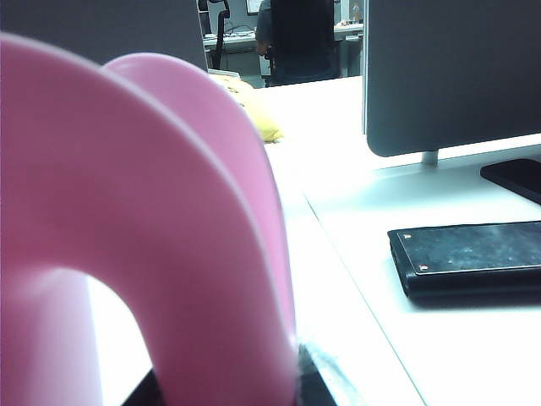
1. Tell me the distance between the camera and pixel [404, 62].
19.0 in from the camera.
2. Guess how far pixel [314, 339] is from the lens.
11.4 in, roughly.
3. Pixel [494, 367] to pixel [186, 204], how far?
The distance is about 10.6 in.
4. Which of pixel [494, 367] and pixel [112, 30] is at the front, depth-wise?
Pretty sure it's pixel [494, 367].
5. Next, the distance between pixel [404, 62] and pixel [314, 339].
Best guess: 14.3 in.
